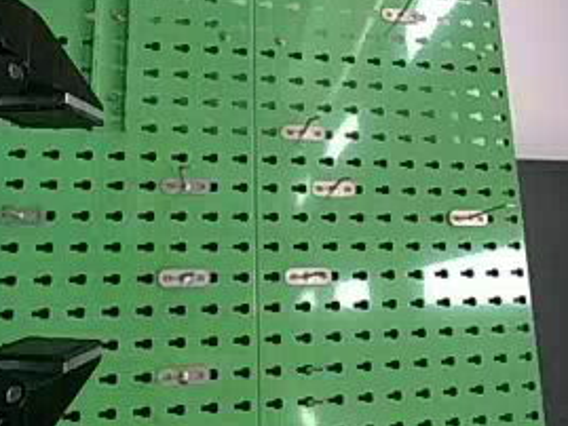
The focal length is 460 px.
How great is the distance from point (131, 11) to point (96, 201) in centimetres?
37.5

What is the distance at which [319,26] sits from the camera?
94.6 centimetres

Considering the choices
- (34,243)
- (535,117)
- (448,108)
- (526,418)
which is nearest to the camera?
(34,243)

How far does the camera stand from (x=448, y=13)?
99.8cm

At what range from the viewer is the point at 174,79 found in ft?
2.884

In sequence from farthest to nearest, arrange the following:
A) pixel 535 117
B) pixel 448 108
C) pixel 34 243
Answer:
1. pixel 535 117
2. pixel 448 108
3. pixel 34 243

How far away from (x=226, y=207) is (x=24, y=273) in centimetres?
35.7

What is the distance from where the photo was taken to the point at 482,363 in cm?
84.6

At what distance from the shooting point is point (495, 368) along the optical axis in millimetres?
848

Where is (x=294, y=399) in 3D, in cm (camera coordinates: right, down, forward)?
(1.9, 32.7, 78.4)

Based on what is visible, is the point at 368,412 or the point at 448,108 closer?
the point at 368,412

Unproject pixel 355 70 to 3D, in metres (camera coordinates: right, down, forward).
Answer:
(0.148, -0.291, 0.939)

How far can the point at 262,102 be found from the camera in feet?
2.942

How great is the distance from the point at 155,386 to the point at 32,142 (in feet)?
1.569

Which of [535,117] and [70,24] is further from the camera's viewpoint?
[535,117]

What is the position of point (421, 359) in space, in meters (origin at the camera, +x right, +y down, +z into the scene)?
(0.260, 0.277, 0.841)

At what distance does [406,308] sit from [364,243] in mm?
147

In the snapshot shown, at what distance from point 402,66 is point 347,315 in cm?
53.4

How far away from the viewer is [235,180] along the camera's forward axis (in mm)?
858

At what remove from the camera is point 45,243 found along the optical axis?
78.4 centimetres

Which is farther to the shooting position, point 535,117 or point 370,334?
point 535,117

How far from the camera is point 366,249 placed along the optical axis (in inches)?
33.90

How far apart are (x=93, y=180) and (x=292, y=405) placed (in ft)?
1.741
